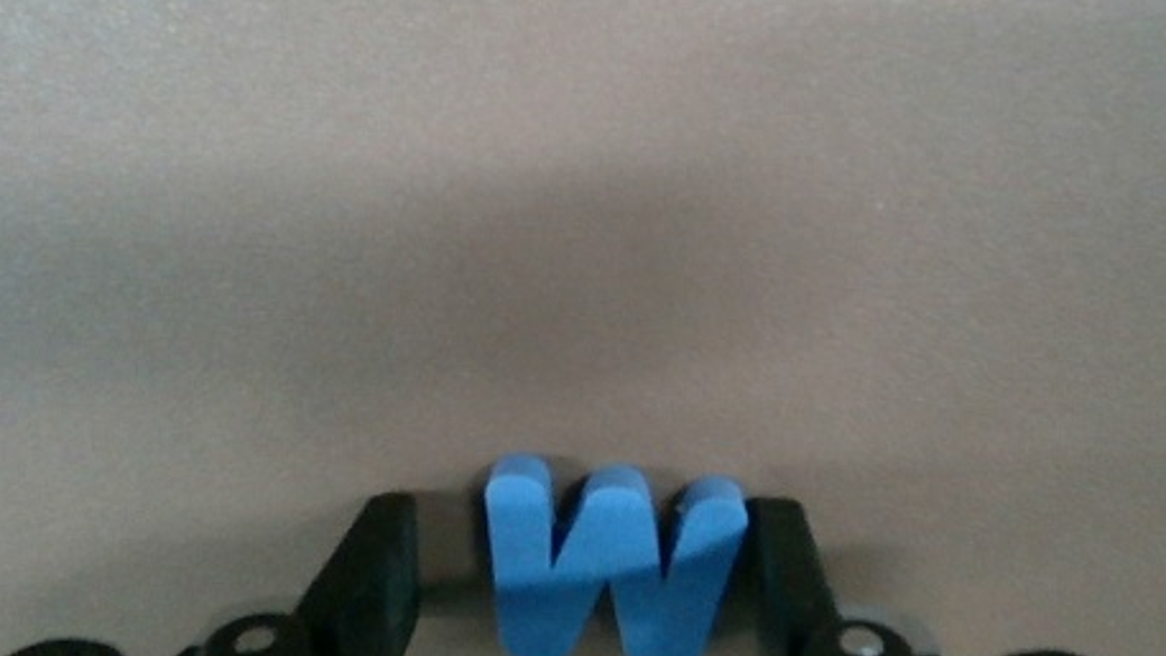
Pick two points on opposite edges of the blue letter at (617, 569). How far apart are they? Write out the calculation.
Real size ~ 3.4 cm
Edges: (493, 555), (726, 583)
Size in pixels = sqrt((726 - 493)**2 + (583 - 555)**2) = 235 px
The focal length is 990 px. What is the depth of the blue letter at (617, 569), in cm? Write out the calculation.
Distance = focal length * real size / size in pixels = 990 * 3.4 / 235 = 14.3 cm
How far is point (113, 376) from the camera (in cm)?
14.5
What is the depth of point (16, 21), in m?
0.14
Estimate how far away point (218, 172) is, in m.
0.14
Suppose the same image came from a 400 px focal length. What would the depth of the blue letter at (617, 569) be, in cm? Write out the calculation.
Distance = focal length * real size / size in pixels = 400 * 3.4 / 235 = 5.8 cm
